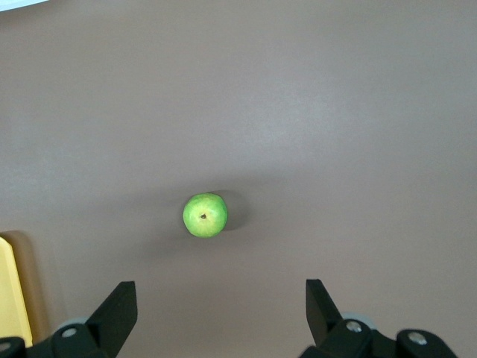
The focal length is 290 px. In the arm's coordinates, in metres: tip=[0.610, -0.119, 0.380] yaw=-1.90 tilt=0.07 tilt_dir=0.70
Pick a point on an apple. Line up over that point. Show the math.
Apple: at (206, 214)
Where the gripper would land: (244, 195)
Offset right in the picture ≈ -0.063 m
Offset up in the picture ≈ -0.024 m
Picture right, in the arm's axes = (cos(yaw), sin(yaw)) = (cos(-1.90), sin(-1.90)) = (-0.323, -0.946)
Picture up, in the arm's axes = (-sin(yaw), cos(yaw)) = (0.946, -0.323)
Move = offset right × picture right + offset up × picture up = -0.063 × (-0.323, -0.946) + (-0.024) × (0.946, -0.323) = (-0.002, 0.067) m
Target = tip + move = (0.610, -0.119) + (-0.002, 0.067) = (0.608, -0.052) m
Distance to move = √((-0.002)² + 0.067²) = 0.067 m
Lined up before moving (within 0.02 m)? 0.067 ≥ 0.02, so no
